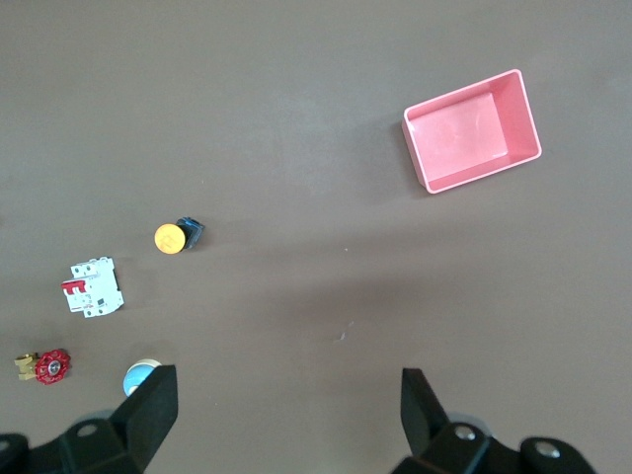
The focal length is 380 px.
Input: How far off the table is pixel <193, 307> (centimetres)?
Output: It's 0.0 centimeters up.
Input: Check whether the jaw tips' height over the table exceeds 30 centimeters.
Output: Yes.
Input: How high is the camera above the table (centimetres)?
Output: It's 55.0 centimeters up.
